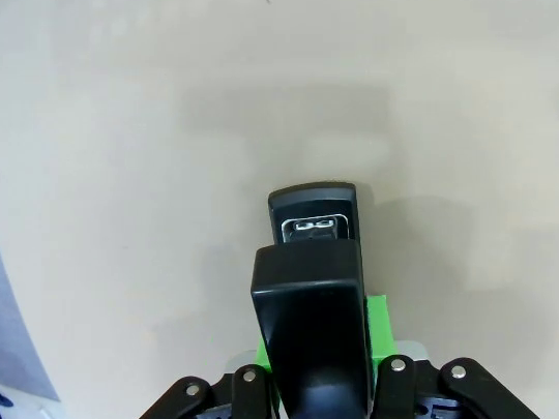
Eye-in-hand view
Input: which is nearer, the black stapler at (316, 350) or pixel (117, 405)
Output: the black stapler at (316, 350)
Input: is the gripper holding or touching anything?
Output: yes, it looks like it's holding a black stapler.
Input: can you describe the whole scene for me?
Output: a black gripper with bright green pads comes in from the bottom, with a black stapler between its fingers. behind it is a mostly empty, off-white surface with some soft shadows. a bluish-grey shape and a bit of something white show at the lower left edge.
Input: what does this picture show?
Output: a black stapler at a gripper with bright green pads, seen from above over a plain pale surface.
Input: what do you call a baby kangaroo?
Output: a joey
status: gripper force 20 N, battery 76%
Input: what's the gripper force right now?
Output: the gripper force is 20 N.
